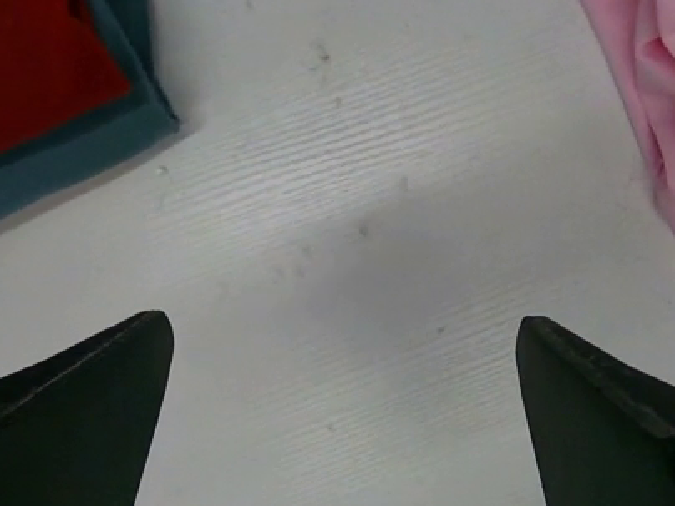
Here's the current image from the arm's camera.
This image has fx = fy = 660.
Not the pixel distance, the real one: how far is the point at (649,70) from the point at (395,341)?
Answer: 17.1 cm
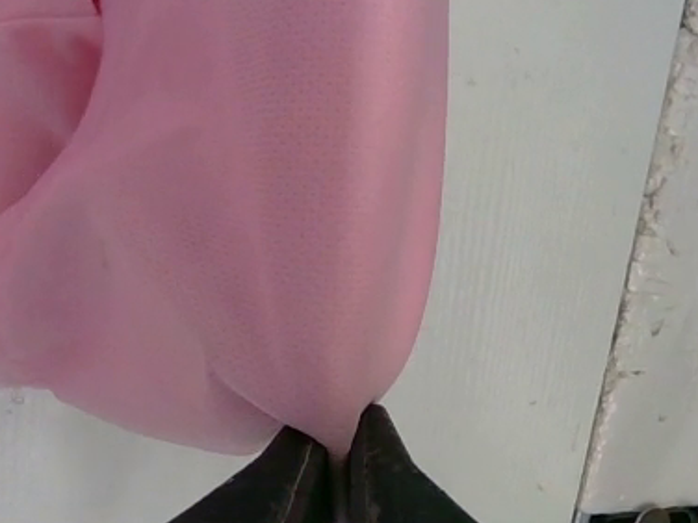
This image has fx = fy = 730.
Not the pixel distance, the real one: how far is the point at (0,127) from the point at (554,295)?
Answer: 23.8 cm
